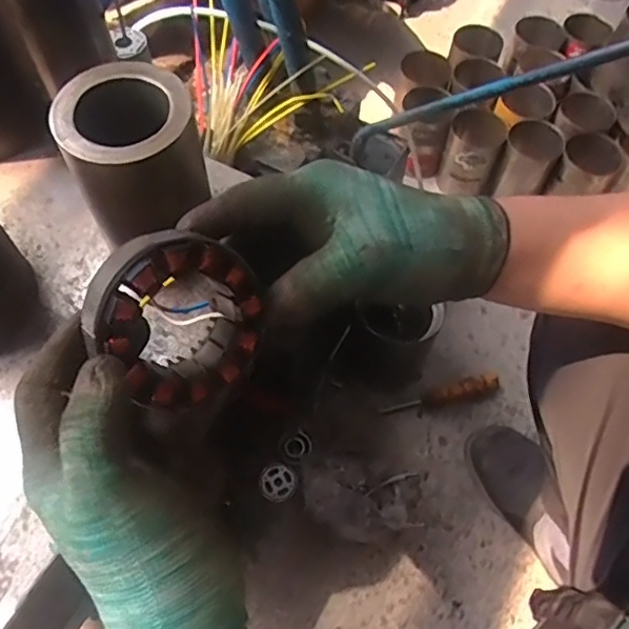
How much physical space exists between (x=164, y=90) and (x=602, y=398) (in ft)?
1.23

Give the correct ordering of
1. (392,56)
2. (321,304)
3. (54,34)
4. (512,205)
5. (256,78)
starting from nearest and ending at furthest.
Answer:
(321,304)
(512,205)
(54,34)
(256,78)
(392,56)

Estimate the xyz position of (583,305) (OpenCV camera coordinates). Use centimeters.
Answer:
(15.6, -0.5, 35.4)

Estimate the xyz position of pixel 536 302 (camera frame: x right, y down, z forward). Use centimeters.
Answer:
(13.2, -0.7, 36.1)

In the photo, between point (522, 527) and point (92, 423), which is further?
point (522, 527)

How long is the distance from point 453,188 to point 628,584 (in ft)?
2.46

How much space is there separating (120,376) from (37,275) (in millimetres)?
264

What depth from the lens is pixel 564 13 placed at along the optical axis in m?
1.33

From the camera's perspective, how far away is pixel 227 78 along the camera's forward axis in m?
0.64

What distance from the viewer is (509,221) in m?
0.32

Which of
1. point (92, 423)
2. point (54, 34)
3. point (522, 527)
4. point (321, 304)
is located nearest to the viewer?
point (92, 423)

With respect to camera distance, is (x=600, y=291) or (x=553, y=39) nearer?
(x=600, y=291)

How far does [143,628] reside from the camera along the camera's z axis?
0.24 m

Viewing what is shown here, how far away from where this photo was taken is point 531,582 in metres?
0.78

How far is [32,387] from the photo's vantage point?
286 millimetres

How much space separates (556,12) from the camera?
1.35 metres

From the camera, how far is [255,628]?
2.468 feet

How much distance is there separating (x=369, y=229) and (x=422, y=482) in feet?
2.04

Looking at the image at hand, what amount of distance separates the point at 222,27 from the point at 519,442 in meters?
0.63

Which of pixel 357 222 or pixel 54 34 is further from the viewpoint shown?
pixel 54 34

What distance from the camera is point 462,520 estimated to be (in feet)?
2.70

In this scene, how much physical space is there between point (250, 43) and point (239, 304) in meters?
0.41

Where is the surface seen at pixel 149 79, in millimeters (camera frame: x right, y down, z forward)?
(-108, -155, 400)
